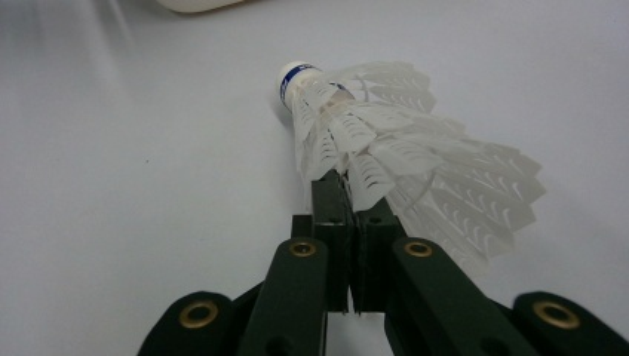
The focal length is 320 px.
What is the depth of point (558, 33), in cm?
22.0
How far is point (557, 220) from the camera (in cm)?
13.5
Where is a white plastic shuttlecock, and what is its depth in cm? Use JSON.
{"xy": [459, 187], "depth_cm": 10.5}
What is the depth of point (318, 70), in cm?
15.6
